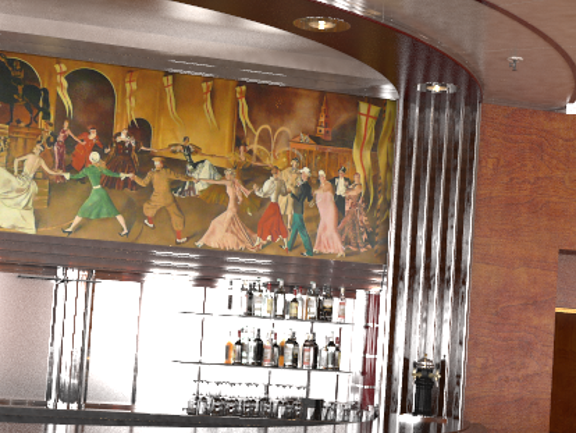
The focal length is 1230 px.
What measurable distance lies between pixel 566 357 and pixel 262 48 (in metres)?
5.54

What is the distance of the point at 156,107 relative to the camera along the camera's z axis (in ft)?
30.9

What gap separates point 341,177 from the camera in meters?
9.79

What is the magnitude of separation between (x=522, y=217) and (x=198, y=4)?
3.69 meters

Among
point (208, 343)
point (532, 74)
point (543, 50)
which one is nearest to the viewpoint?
point (543, 50)

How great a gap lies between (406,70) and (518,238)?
6.24 ft

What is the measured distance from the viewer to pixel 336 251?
9731 millimetres

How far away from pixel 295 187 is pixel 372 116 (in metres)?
0.87

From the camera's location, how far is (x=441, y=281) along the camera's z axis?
971cm

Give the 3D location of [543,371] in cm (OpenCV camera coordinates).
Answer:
(205, 124, 985)

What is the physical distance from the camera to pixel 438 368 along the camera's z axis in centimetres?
937

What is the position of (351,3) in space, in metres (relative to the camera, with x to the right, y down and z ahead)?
(0.38, -1.26, 7.38)

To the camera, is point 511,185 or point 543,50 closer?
point 543,50

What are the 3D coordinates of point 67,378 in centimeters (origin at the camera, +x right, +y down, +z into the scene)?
(-163, 119, 907)

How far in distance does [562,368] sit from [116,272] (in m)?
5.87

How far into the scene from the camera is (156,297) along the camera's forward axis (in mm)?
9504

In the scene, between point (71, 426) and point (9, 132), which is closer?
point (71, 426)

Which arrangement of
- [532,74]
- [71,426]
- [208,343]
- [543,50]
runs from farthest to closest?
[208,343] → [532,74] → [543,50] → [71,426]

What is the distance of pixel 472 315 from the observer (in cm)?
971

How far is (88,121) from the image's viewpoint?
9.25 m

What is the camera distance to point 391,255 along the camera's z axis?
9742 mm

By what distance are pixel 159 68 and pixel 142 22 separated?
43cm
